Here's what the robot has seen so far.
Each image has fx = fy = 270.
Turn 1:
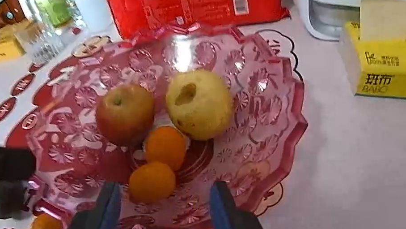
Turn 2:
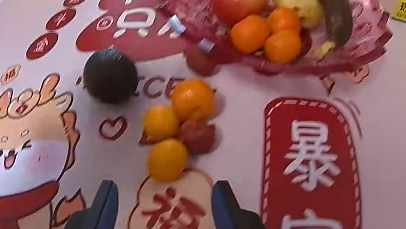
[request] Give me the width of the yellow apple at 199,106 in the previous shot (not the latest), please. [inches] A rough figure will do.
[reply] 3 in
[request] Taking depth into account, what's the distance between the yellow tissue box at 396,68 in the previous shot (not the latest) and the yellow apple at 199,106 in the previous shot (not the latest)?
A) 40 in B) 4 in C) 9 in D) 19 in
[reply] C)
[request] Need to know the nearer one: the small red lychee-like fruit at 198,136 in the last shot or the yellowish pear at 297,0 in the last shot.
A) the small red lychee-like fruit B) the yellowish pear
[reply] A)
